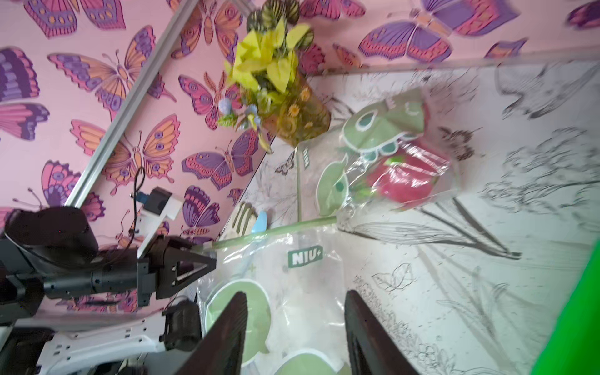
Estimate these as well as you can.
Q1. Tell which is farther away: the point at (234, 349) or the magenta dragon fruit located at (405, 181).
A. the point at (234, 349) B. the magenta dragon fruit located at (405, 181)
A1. B

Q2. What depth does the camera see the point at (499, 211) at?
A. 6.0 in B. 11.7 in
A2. B

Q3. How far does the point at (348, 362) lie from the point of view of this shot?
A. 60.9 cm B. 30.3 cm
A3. B

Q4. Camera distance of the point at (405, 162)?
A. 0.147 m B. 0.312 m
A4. B

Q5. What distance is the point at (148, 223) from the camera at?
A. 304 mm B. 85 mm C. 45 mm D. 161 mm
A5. A

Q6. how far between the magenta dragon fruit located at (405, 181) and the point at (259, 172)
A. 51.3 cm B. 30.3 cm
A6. A

